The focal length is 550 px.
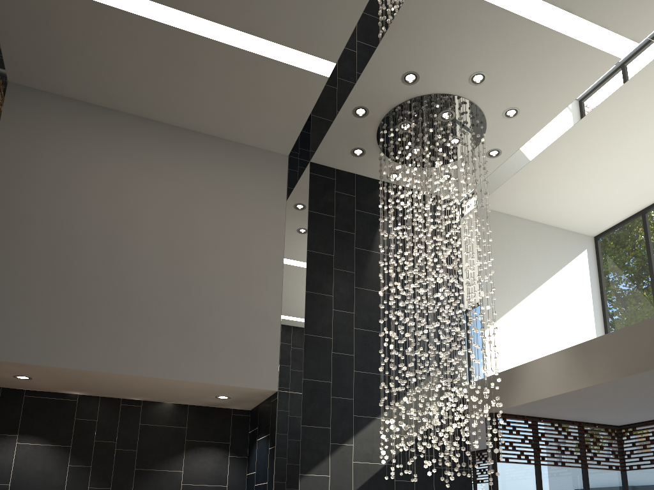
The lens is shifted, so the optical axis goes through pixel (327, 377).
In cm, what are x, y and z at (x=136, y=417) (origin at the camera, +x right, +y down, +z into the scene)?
(-241, 51, 695)

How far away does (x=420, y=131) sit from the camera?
20.2ft

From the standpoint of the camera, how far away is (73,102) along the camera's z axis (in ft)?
20.5

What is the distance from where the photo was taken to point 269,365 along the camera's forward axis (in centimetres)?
639

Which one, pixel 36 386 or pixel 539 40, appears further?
pixel 36 386

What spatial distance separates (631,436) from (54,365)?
299 inches

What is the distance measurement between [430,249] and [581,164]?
2664 millimetres

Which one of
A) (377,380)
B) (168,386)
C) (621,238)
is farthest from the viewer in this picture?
(621,238)

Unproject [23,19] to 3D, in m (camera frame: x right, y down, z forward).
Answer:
(-2.89, -3.42, 5.26)

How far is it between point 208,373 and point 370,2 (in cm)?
393

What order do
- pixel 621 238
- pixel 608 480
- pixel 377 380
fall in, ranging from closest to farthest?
pixel 377 380 → pixel 608 480 → pixel 621 238

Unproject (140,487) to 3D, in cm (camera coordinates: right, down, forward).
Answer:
(-229, 136, 678)

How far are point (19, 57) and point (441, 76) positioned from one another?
4394 millimetres

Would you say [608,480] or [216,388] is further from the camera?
[608,480]

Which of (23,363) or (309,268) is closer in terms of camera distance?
(23,363)

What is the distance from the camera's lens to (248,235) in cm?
667

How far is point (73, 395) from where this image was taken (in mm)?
6736

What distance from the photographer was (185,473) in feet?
23.0

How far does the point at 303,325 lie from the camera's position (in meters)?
6.67

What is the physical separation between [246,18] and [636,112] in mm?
4431

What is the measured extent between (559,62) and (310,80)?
8.42ft

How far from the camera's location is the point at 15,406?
6.47 metres

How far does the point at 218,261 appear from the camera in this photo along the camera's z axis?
645cm
